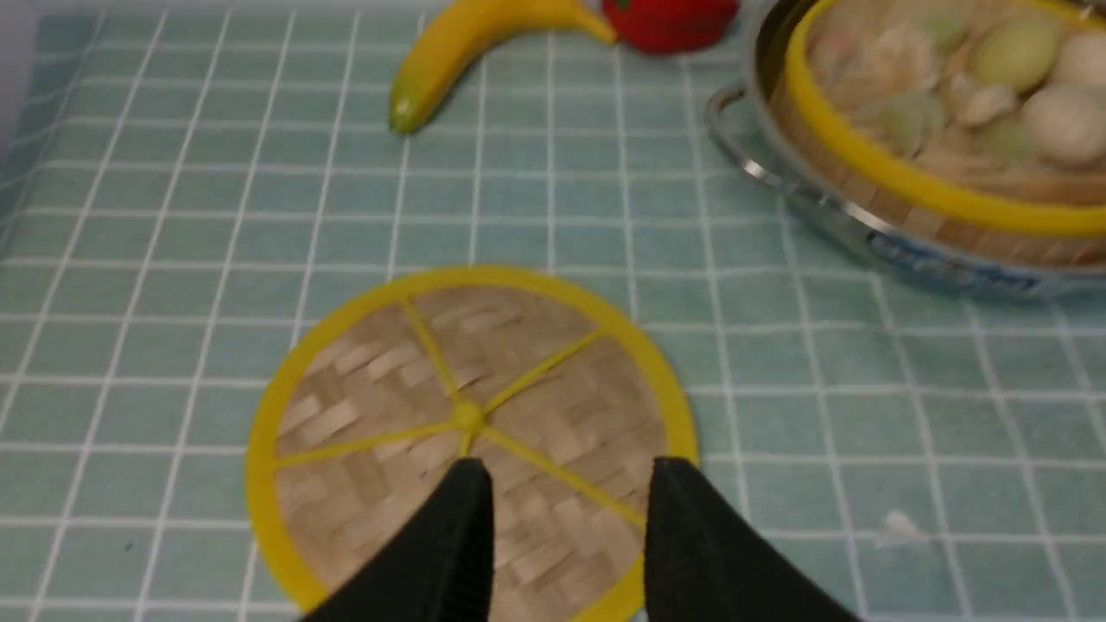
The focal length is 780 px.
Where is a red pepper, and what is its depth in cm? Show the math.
Pixel: (670, 27)
Edges: (613, 27), (728, 27)
Span in pixels = 728 - 613 = 115 px
Physical span: about 8.1 cm
Distance = focal length * physical span / span in pixels = 780 * 8.1 / 115 = 54.9 cm
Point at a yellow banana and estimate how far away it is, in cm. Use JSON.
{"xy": [459, 37], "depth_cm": 52.7}
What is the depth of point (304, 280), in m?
0.452
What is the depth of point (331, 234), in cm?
47.0
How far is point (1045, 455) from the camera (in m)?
0.400
